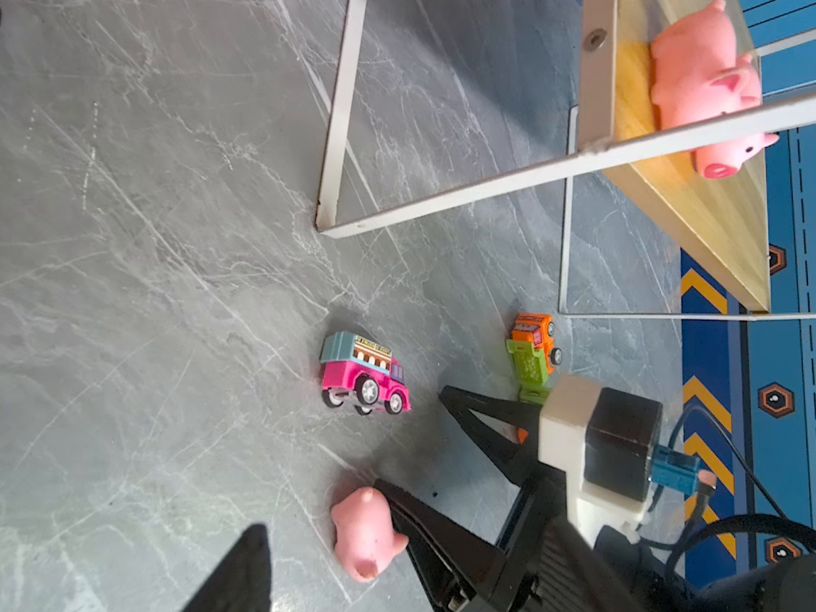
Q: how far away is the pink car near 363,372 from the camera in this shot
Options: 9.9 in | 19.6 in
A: 9.9 in
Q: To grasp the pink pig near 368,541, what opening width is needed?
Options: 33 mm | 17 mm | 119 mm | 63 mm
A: 33 mm
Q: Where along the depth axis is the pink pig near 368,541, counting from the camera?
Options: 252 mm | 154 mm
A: 252 mm
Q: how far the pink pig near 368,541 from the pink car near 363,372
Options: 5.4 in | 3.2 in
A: 3.2 in
